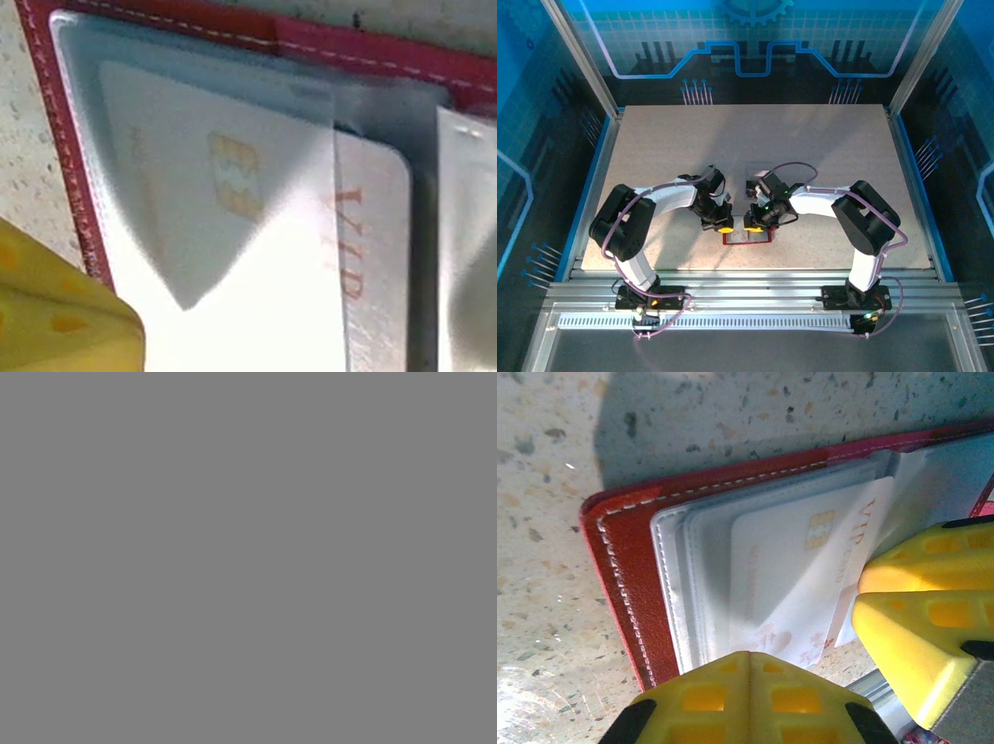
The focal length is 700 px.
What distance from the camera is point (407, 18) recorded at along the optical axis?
0.07 m

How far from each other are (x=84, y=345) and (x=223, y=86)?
4.5 centimetres

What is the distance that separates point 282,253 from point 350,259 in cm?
1.3

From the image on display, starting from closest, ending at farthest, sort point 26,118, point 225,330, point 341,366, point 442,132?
point 442,132 → point 341,366 → point 225,330 → point 26,118

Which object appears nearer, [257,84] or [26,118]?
[257,84]

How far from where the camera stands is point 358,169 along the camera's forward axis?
0.257 ft

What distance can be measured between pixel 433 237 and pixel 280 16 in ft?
0.11

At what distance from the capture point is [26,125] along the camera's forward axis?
16.2 cm

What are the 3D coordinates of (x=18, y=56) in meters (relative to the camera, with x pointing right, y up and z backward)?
(-0.045, 0.026, -0.151)

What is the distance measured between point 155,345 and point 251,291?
0.146 feet

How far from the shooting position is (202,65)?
0.308 ft

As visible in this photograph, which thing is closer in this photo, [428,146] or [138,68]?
[428,146]

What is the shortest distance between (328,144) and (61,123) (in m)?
0.07

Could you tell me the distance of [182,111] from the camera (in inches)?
3.96

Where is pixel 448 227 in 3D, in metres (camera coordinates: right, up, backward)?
(0.021, -0.004, -0.072)

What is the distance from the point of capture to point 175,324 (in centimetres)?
13.1

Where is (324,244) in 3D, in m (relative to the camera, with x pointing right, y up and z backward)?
(0.010, -0.007, -0.088)

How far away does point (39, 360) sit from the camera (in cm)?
10.0

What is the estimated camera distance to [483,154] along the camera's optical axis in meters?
0.07

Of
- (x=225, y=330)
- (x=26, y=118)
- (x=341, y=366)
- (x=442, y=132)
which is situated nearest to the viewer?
(x=442, y=132)

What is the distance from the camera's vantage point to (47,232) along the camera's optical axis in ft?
0.59

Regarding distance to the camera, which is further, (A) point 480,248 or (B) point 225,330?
(B) point 225,330
